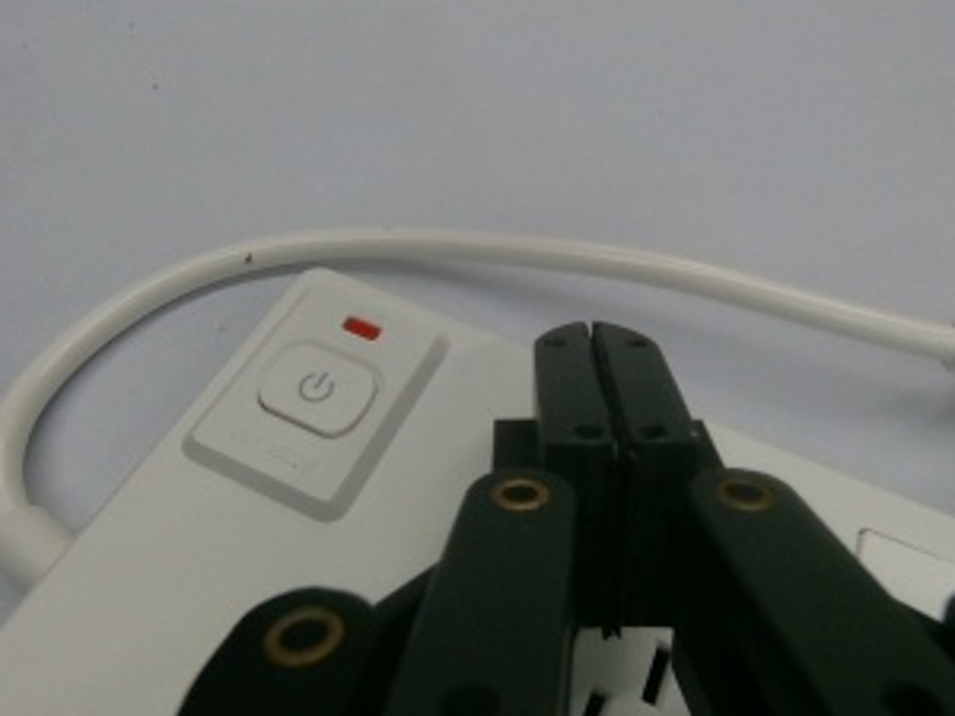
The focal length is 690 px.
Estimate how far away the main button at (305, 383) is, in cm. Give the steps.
Actual span ≈ 1.8 cm
Edge pixels: (267, 367), (364, 409)
Span in the image = sqrt((364 - 267)^2 + (409 - 367)^2) = 106 px
Distance from the camera = focal length * actual span / span in the image = 690 * 1.8 / 106 = 11.7 cm
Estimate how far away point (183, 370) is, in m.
0.146
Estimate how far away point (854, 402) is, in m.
0.151
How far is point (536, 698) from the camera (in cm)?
4.8
